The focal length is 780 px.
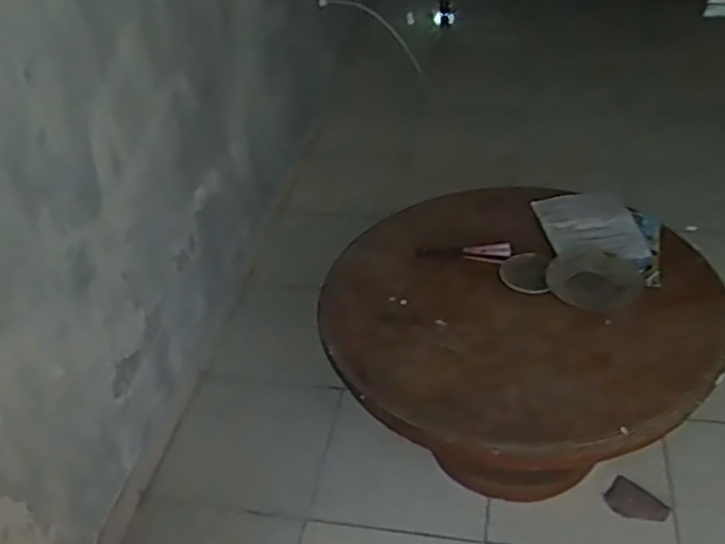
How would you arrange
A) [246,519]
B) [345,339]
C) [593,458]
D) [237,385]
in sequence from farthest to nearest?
[237,385], [246,519], [345,339], [593,458]

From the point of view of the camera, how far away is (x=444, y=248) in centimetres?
172.1

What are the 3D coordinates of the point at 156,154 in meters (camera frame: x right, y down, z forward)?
(-0.462, -0.264, 1.742)

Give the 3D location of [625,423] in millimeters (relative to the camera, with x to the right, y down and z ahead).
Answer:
(456, 263, 1346)

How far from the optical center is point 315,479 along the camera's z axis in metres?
1.740

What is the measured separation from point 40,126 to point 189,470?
2.806ft

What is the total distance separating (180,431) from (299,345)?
42.9 cm

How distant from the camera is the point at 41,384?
1.381 meters

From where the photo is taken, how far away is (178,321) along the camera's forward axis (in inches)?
73.91

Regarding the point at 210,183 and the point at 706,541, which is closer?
the point at 706,541

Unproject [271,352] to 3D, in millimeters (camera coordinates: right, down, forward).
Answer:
(-245, 217, 2094)

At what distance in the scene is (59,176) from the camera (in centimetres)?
138.8

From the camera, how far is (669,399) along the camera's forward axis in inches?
55.44

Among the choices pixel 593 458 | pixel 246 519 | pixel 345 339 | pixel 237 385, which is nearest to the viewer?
pixel 593 458

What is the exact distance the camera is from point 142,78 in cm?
168.4

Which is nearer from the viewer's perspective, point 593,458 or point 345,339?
point 593,458

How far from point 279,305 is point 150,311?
0.524 metres

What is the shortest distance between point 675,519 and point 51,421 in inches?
50.36

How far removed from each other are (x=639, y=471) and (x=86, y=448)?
46.12 inches

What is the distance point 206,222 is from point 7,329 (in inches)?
31.18

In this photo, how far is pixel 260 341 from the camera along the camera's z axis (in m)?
2.101

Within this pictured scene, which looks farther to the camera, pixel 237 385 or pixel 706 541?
pixel 237 385

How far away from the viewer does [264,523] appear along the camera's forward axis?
1692 millimetres
